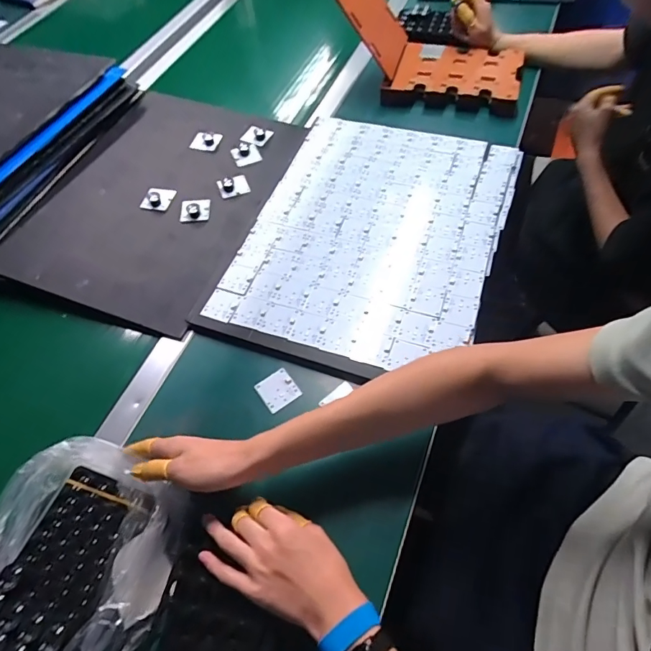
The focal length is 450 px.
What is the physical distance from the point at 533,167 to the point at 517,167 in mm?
239

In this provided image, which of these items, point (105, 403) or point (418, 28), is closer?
point (105, 403)

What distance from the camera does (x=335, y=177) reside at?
2.427ft

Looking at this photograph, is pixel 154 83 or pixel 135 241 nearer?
pixel 135 241

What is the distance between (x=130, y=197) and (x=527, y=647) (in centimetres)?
82.0

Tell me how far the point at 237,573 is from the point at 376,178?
1.915ft

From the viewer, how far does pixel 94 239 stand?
701mm

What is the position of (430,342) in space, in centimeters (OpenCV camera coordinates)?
(13.2, 2.1, 56.5)

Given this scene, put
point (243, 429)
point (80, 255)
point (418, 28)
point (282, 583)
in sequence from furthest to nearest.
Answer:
point (418, 28) > point (80, 255) > point (243, 429) > point (282, 583)

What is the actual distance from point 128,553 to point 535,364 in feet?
1.37

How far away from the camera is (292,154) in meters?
0.78

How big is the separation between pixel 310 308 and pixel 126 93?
596mm

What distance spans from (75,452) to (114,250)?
320 mm

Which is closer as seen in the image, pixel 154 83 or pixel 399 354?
pixel 399 354

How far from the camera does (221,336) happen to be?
24.09 inches

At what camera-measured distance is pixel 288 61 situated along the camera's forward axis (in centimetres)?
112.0

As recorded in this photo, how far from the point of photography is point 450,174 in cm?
70.7

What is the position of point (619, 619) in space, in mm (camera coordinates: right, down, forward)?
(250, 250, 380)

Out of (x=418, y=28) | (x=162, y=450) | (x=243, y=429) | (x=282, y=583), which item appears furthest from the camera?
(x=418, y=28)

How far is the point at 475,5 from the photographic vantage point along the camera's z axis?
2.558 feet

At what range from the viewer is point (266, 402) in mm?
561

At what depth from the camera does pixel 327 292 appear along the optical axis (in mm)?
623

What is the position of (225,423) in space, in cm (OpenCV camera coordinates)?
(-12.5, 12.3, 55.9)
